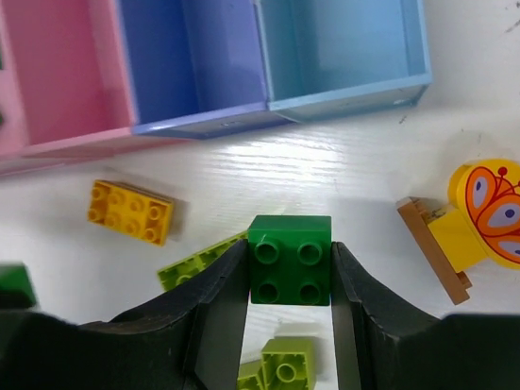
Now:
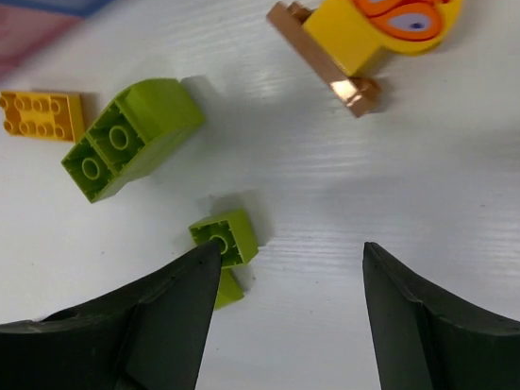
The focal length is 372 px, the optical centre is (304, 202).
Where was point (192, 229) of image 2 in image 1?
[265, 354]
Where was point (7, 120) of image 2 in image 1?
[93, 208]
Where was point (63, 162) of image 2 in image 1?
[159, 273]
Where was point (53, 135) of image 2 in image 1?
[138, 233]
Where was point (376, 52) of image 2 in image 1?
[481, 261]
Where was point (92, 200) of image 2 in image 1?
hidden
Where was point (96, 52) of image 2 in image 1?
[203, 170]
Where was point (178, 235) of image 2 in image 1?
hidden
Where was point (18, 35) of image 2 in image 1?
[140, 145]
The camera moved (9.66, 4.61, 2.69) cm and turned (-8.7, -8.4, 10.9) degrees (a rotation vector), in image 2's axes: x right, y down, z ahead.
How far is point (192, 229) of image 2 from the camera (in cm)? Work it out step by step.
Match in image 1: (265, 354)
Lens distortion: small
With the camera's turn undone = (265, 354) rotated by (8.7, 8.4, -10.9) degrees = (343, 291)
Parallax in x = 343 − 192 = 151 px
Pixels from centre = 343 − 304 = 39 px
Depth = (focal length × move right − pixels from centre × move ahead) ÷ parallax = (372 × 9.66 − 39 × 2.69) ÷ 151 = (3593.52 − 104.91) ÷ 151 = 3488.61 ÷ 151 = 23.1 cm
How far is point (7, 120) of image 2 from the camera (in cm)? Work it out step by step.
Match in image 1: (93, 208)
Lens distortion: too large to triangulate
Depth by eye ≈ 25.6 cm
